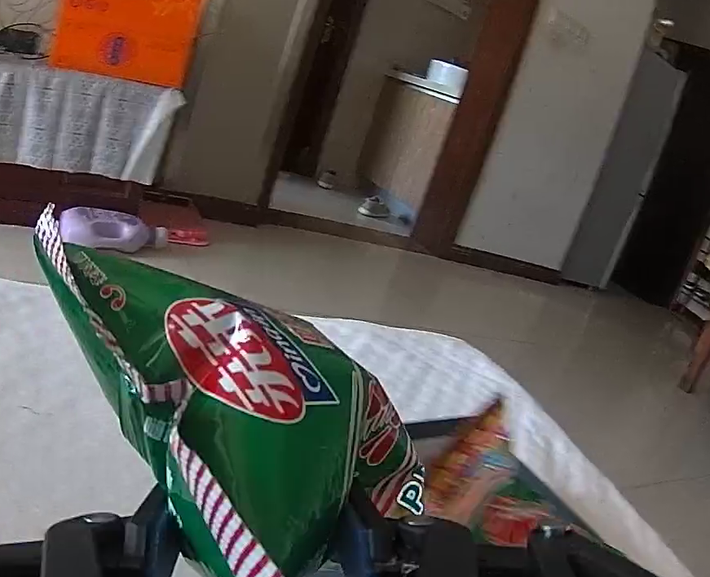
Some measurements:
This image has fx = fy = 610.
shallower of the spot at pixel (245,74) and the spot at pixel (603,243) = the spot at pixel (245,74)
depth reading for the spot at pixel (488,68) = 2.73 m
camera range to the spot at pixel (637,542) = 0.41 m
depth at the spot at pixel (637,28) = 2.89 m
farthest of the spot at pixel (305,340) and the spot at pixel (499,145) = the spot at pixel (499,145)
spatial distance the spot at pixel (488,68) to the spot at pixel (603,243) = 1.40 m
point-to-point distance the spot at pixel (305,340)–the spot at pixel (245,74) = 2.22 m
